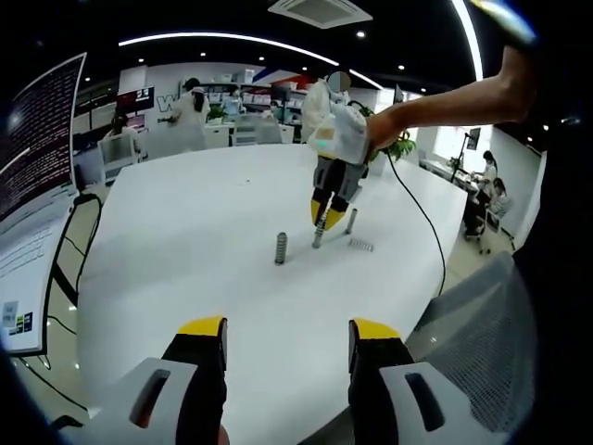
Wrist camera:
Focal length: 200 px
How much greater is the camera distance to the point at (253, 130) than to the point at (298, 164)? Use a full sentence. The difference in camera distance, the point at (253, 130) minus the point at (298, 164), is 1792 millimetres.
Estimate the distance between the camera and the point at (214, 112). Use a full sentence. The camera sees the point at (214, 112) at a depth of 2908 millimetres.
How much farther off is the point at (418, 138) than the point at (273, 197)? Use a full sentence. The extra depth of the point at (418, 138) over the point at (273, 197) is 3621 millimetres.
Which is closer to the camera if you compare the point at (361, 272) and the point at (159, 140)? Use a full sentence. Of the point at (159, 140) and the point at (361, 272), the one nearer the lens is the point at (361, 272).
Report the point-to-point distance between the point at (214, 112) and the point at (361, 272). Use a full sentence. The estimated distance from the point at (361, 272) to the point at (214, 112) is 3751 millimetres.
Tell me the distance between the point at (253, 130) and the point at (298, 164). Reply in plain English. Straight-line distance, the point at (253, 130) to the point at (298, 164): 2256 millimetres.
